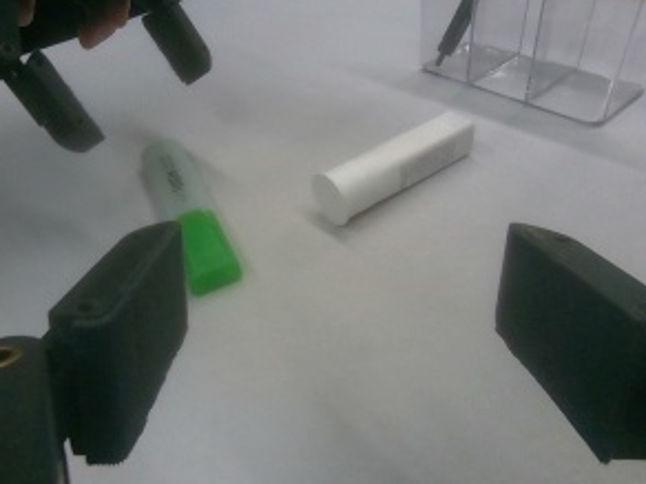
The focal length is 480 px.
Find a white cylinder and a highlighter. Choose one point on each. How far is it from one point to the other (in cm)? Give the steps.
White cylinder: at (397, 162), depth ≈ 22.8 cm
Highlighter: at (191, 213), depth ≈ 22.9 cm
Difference across the image ≈ 10.1 cm
Depth difference = 22.9 − 22.8 = 0.1 cm
Straight-line distance = √(difference across the image² + depth difference²) = √(10.1² + 0.1²) = 10.1 cm
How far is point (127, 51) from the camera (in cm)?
44.1
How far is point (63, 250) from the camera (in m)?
0.24
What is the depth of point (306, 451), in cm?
15.3
